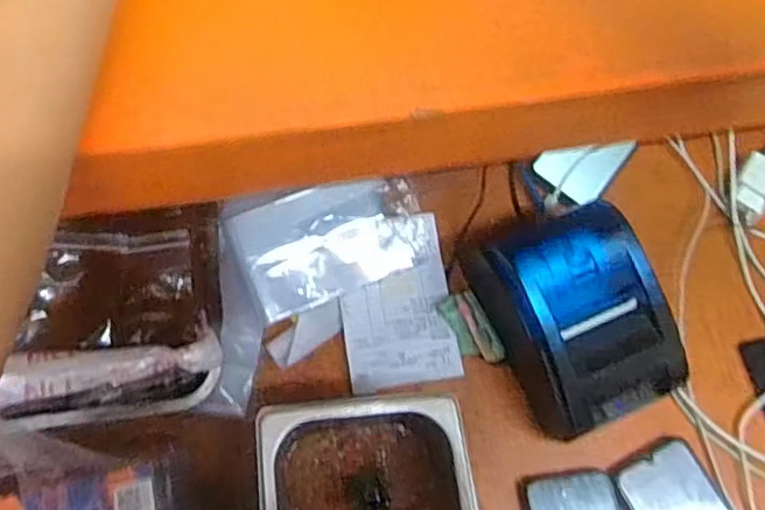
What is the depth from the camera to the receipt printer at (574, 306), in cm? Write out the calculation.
Opposite edges: (519, 217), (617, 419)
True size parallel to the image plane ≈ 20.0 cm
Size in the image = √((617 - 519)² + (419 - 217)²) = 225 px
Focal length ≈ 660 px
Depth = focal length · true size / size in the image = 660 · 20.0 / 225 = 58.7 cm
